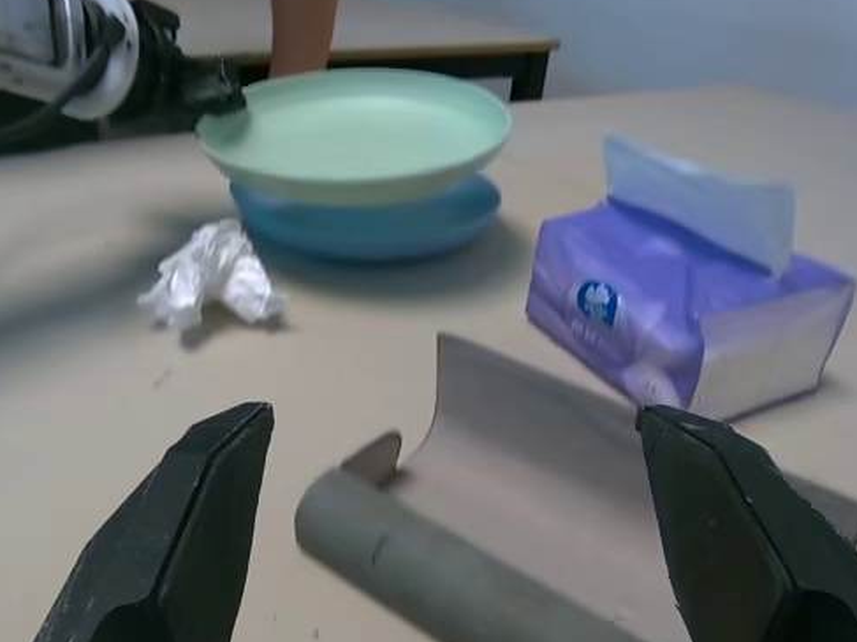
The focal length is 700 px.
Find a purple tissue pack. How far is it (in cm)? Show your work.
Position in the image: (673, 287)
Edges: (538, 246), (840, 329)
Size in the image = sqrt((840 - 538)^2 + (329 - 246)^2) = 313 px
Actual size ≈ 14.6 cm
Distance from the camera = focal length * actual size / size in the image = 700 * 14.6 / 313 = 32.7 cm
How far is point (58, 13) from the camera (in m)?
0.31
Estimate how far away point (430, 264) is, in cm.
44.2
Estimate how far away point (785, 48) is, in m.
1.37
